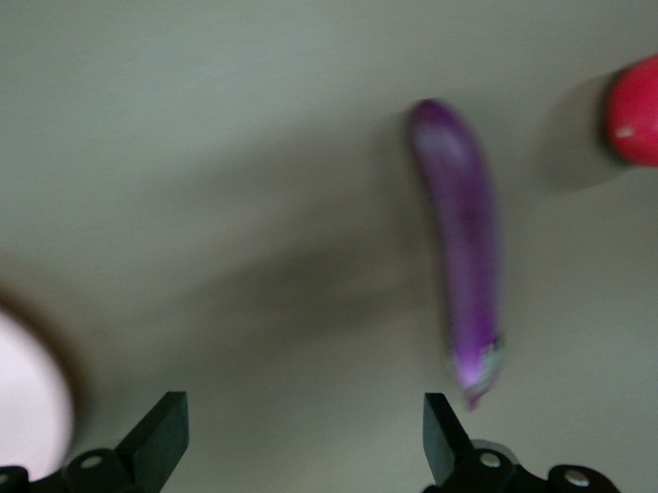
Prompt: depth of pixel x=220, y=250
No need to be exact. Tell me briefly.
Response: 28 cm or so.

Prompt: If I'm looking through this camera, how far away is the eggplant at pixel x=465, y=241? No need to be exact. Answer in a sentence.
Response: Its depth is about 27 cm.

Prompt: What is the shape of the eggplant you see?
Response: Long and slightly curved

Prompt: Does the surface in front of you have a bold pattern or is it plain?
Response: Plain, with soft shadows

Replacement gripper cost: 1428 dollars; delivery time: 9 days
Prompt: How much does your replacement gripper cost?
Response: 1428 dollars

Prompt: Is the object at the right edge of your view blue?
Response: No, it's red.

Prompt: Answer this for the image: pixel x=1, y=155 closer to the camera than pixel x=282, y=421? Write 1 for yes and 0 for no.
Response: 1

Prompt: need distance pixel x=292, y=86 to the eggplant at pixel x=465, y=241
No need to be exact. Tell me briefly.
Response: Just about 15 cm.

